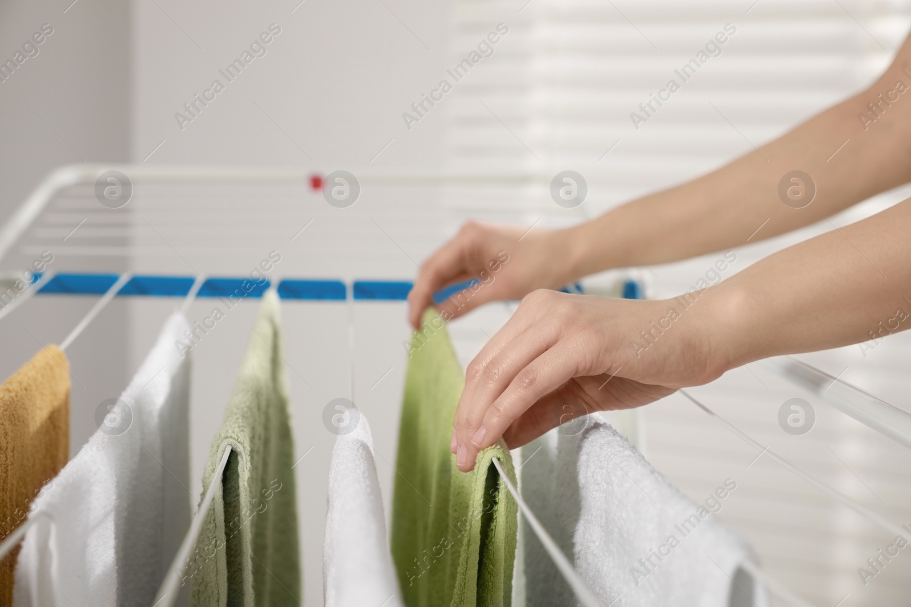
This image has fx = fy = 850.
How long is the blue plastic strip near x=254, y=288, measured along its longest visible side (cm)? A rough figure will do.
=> Roughly 52 cm at its longest.
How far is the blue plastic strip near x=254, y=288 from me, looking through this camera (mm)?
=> Looks like 725 mm.
